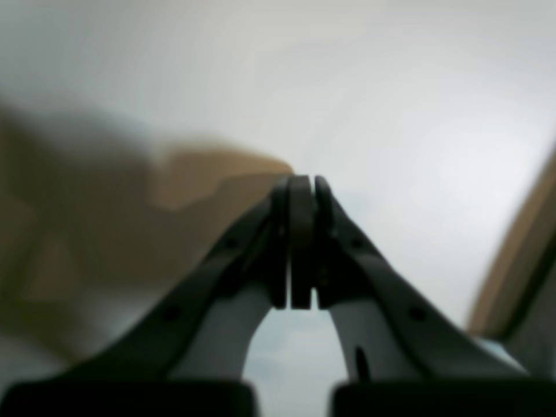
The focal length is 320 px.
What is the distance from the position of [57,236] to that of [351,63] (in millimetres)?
144

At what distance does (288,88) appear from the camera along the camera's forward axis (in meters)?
0.118

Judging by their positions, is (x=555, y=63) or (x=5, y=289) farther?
(x=5, y=289)

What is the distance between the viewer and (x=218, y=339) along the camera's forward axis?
72 mm

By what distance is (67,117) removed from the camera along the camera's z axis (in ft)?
0.418

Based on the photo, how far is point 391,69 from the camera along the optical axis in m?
0.113

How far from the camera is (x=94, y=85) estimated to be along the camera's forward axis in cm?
12.3

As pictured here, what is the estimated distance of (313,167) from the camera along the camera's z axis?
12.5 cm

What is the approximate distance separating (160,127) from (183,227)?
4.2 cm

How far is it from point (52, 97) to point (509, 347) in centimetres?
21.6

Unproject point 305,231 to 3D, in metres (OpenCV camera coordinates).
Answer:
(0.008, 0.007, 0.091)

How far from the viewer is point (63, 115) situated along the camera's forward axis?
12.7 centimetres

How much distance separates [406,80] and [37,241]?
16.9cm

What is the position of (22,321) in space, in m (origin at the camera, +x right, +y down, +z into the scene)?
(-0.125, 0.055, 0.160)

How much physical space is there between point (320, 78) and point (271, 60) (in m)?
0.019

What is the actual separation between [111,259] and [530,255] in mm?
185

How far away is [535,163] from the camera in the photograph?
0.118 m

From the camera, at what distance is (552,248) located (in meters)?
0.127

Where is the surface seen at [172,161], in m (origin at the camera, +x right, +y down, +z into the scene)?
(-0.042, -0.019, 0.130)
